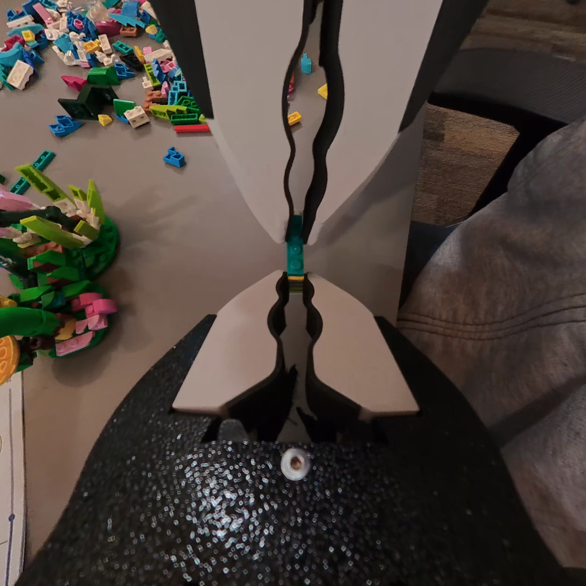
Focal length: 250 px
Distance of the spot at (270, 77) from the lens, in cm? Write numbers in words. Seven centimetres.
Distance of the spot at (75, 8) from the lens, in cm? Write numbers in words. Twenty-six centimetres.
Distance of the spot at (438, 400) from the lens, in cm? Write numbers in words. Seven centimetres.
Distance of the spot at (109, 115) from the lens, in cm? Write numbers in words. Twenty-three centimetres.
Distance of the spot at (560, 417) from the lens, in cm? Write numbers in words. Eleven centimetres.
